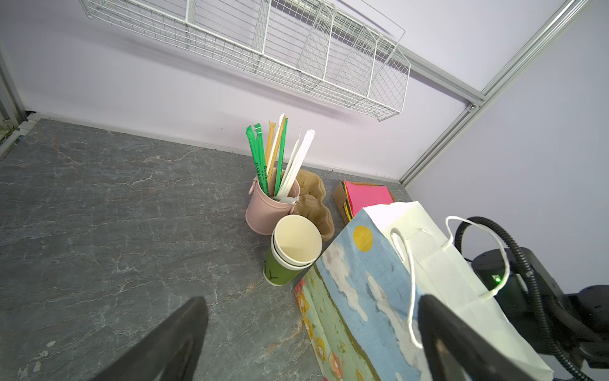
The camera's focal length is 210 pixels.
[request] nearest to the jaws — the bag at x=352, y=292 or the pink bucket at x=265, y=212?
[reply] The bag, it's closer.
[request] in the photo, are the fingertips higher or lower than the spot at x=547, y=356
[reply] In the photo, the fingertips appear higher than the spot at x=547, y=356.
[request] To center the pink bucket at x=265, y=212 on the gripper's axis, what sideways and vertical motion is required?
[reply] Move 84 mm left and 153 mm down.
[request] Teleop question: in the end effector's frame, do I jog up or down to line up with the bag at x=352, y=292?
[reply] It's down.
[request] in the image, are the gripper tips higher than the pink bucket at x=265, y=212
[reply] No.
